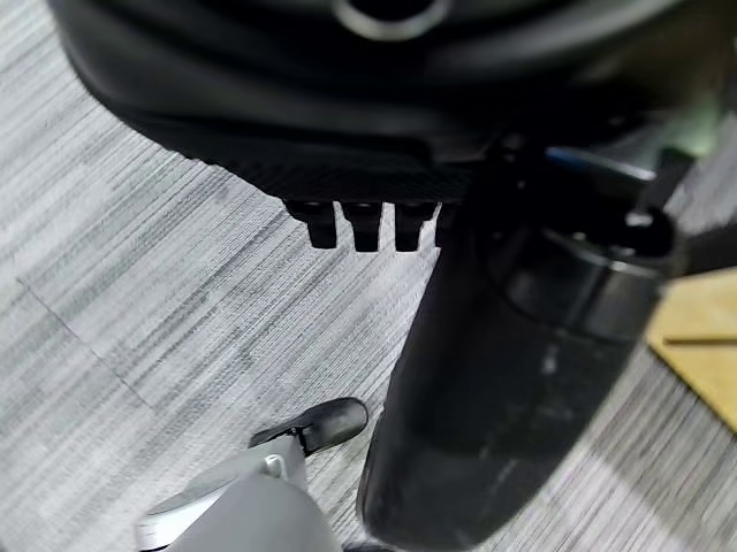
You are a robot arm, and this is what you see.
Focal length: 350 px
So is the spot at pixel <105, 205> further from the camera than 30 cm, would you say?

yes

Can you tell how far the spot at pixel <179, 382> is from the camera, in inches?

around 22.2 in

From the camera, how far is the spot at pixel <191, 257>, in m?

around 0.591 m

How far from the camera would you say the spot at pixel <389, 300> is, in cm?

around 61.9 cm

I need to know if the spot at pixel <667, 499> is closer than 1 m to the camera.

yes

